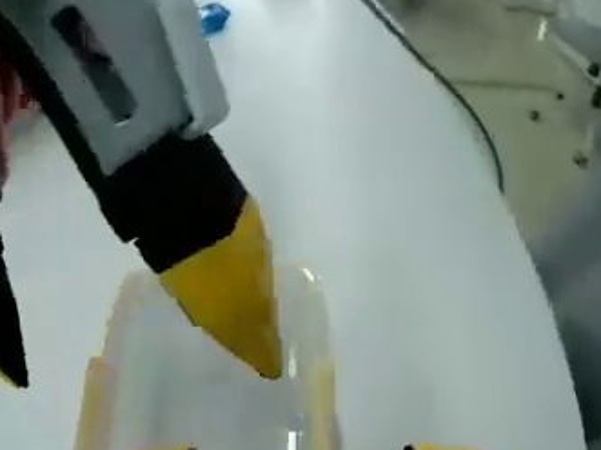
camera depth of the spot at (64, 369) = 235 mm
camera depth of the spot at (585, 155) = 1349 mm
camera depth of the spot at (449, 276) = 257 mm
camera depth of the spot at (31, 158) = 428 mm
